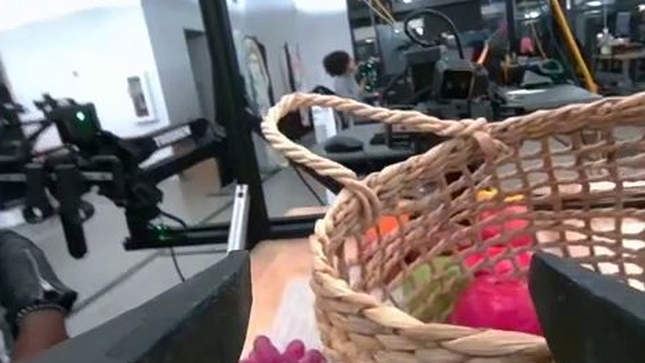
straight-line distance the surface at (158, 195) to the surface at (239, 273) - 0.863 m
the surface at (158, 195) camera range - 0.904 m
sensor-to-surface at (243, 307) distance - 0.099 m
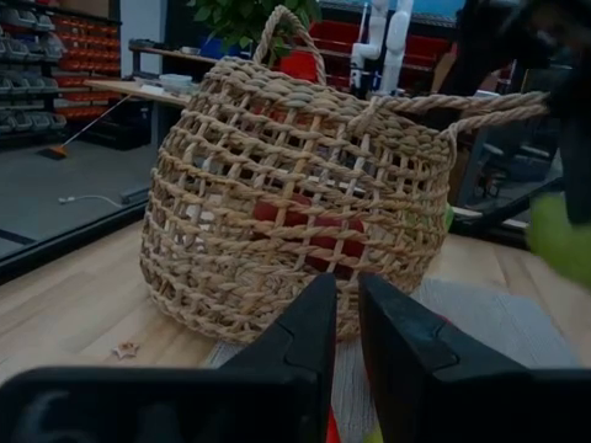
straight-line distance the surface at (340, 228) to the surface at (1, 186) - 3.337 m
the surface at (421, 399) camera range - 0.062 m
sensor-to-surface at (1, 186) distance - 2.877 m
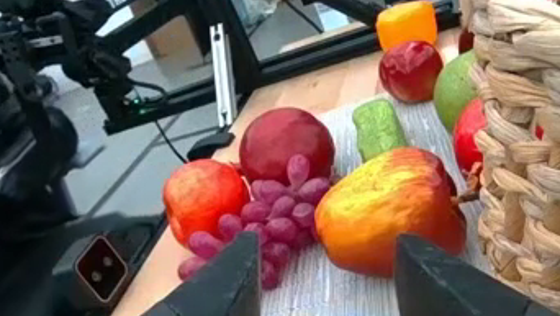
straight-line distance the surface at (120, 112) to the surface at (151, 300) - 0.530 m
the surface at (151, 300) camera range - 0.421 m
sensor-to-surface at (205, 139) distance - 0.675 m
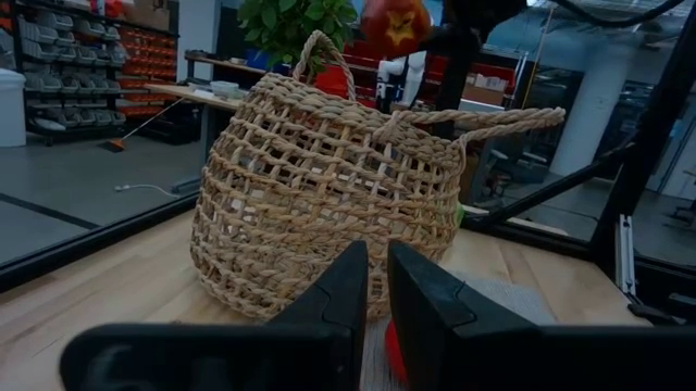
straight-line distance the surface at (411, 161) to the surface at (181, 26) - 5.359 m
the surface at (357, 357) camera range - 0.072 m
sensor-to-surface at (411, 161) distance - 0.279 m
